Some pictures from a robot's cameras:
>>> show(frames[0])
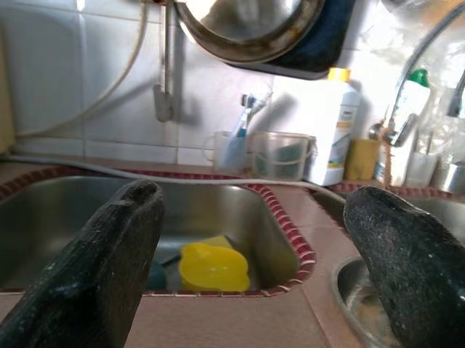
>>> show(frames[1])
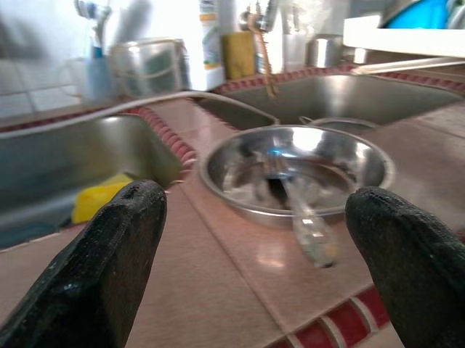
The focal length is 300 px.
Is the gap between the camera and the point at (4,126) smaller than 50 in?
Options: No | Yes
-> Yes
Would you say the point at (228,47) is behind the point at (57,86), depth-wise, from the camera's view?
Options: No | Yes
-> Yes
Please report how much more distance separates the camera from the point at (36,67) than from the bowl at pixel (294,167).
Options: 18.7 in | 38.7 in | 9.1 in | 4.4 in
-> 9.1 in
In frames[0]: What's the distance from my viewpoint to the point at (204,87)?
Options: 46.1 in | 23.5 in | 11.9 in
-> 23.5 in
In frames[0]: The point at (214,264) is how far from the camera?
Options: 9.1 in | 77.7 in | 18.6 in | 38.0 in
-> 18.6 in
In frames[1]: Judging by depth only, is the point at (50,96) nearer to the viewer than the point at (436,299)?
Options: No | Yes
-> No
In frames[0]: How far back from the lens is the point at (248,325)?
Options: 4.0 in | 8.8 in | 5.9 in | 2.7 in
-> 8.8 in
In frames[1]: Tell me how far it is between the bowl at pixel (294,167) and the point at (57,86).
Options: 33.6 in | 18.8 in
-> 18.8 in
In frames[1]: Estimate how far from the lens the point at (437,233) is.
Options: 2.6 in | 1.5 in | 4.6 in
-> 2.6 in
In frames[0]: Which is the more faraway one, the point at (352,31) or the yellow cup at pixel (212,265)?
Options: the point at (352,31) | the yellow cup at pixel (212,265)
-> the point at (352,31)
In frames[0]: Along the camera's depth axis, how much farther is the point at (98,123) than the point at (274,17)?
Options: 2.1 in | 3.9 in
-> 3.9 in
